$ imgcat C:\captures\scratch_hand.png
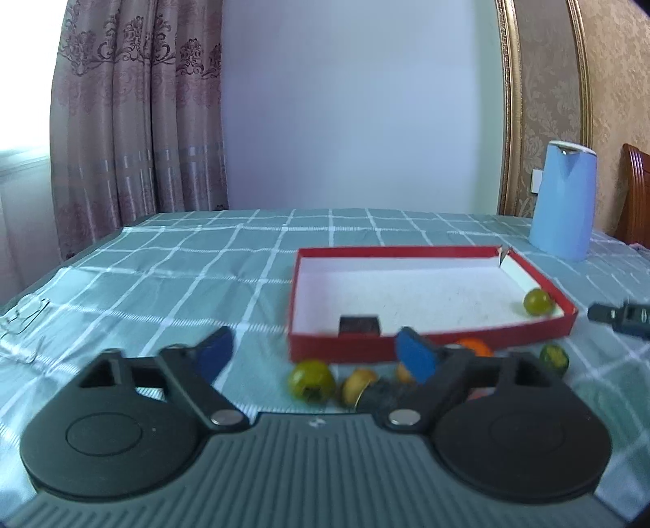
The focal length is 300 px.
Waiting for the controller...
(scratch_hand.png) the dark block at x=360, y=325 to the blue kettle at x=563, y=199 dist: 50.5 cm.
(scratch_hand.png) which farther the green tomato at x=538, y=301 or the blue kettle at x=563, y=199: The blue kettle.
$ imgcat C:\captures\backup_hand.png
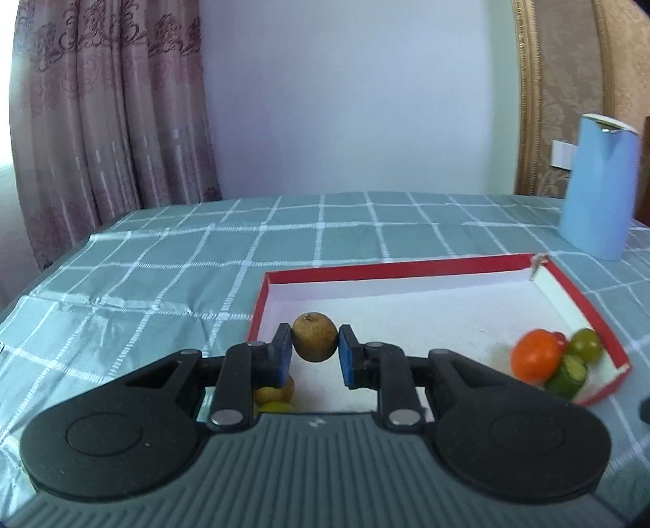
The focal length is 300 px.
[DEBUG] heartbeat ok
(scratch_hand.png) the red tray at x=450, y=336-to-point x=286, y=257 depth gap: 22.8 cm.
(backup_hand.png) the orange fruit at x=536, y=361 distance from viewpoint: 16.7 cm.
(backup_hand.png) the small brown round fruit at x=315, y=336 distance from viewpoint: 12.9 cm.
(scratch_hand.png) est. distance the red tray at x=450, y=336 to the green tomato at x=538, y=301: 15.1 cm.
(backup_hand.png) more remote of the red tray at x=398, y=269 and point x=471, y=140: Point x=471, y=140.
